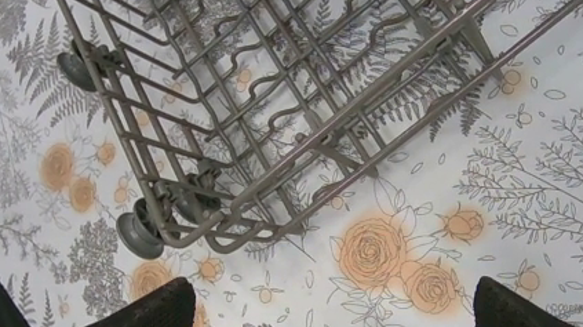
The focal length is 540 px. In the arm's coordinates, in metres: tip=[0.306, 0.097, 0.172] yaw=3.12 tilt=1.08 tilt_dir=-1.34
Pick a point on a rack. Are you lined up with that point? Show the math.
Rack: at (258, 68)
Going straight down, the gripper lands at: (460, 295)
Gap right in the image ≈ -0.130 m
Gap up in the image ≈ 0.152 m
Image right, in the arm's axes = (cos(yaw), sin(yaw)) = (cos(3.12), sin(3.12)) = (-1.000, 0.022)
Image up, in the arm's axes = (-sin(yaw), cos(yaw)) = (-0.022, -1.000)
Move = gap right × image right + gap up × image up = -0.130 × (-1.000, 0.022) + 0.152 × (-0.022, -1.000) = (0.127, -0.155) m
Target = tip + move = (0.306, 0.097) + (0.127, -0.155) = (0.433, -0.058) m
Length of the move = √(0.127² + (-0.155)²) = 0.200 m
Lined up (within 0.02 m)? 0.200 ≥ 0.02, so no
